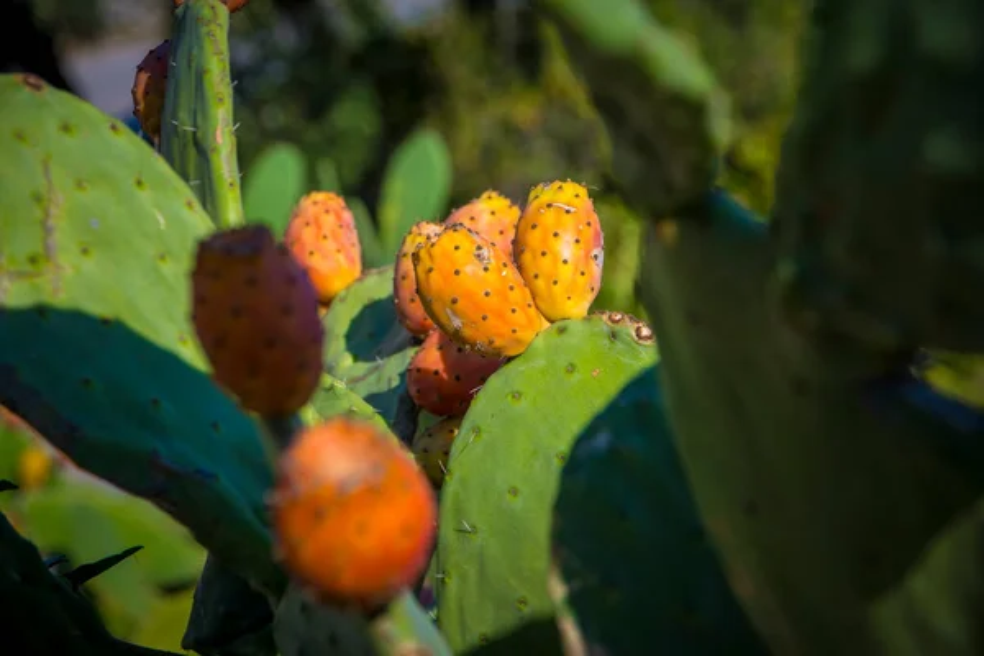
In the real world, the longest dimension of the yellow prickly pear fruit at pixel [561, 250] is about 2.8 inches.
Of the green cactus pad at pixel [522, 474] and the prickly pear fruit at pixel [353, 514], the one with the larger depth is the green cactus pad.
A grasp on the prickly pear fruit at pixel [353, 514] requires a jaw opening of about 2.2 inches.
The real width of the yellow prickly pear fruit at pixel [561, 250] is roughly 1.8 inches.
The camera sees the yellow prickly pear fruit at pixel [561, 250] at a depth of 35.6 inches.
